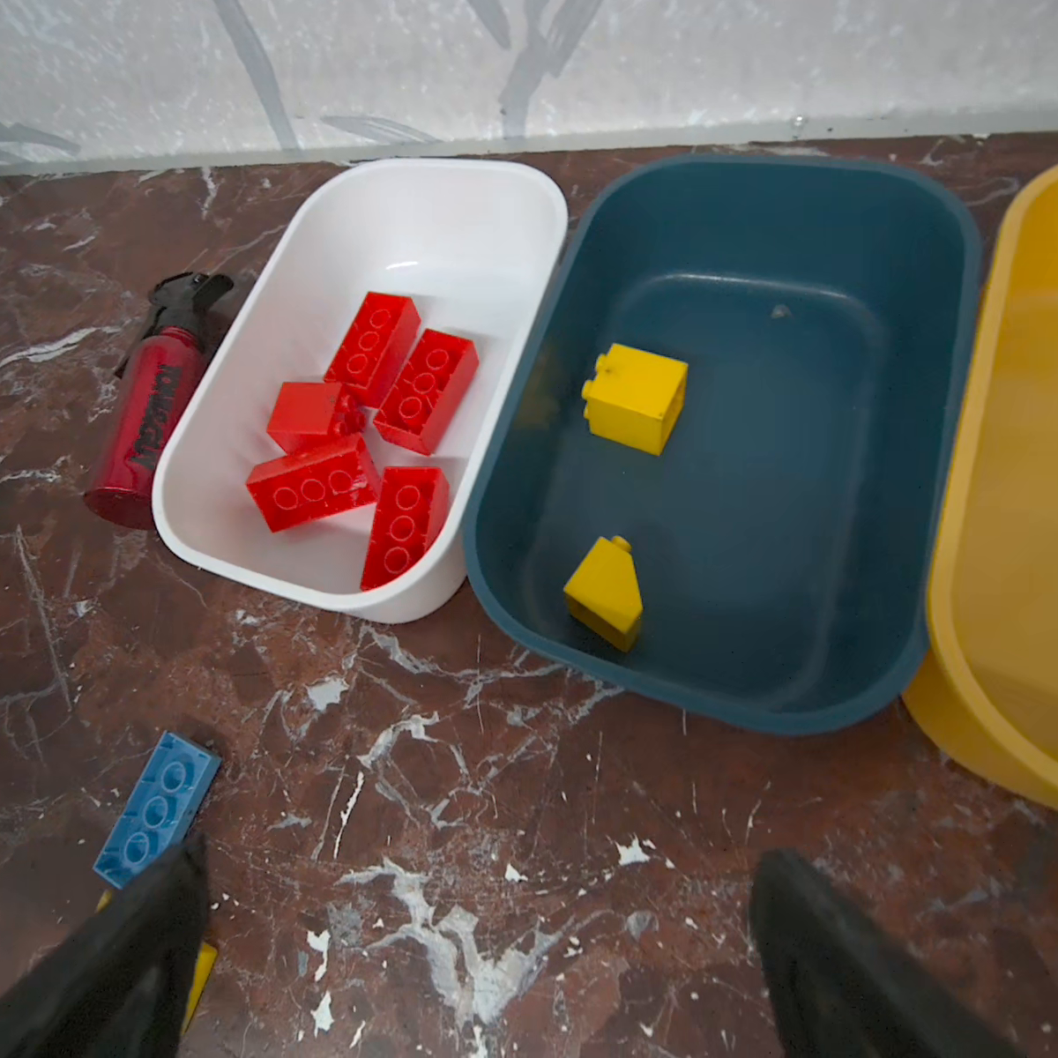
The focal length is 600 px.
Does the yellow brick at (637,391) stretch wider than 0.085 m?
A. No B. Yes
A
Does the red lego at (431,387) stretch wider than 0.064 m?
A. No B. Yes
A
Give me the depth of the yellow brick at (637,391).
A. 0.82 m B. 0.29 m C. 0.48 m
B
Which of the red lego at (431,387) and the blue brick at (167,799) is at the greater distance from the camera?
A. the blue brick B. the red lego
B
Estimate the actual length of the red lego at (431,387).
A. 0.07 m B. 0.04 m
A
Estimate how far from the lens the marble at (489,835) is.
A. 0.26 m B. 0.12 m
A
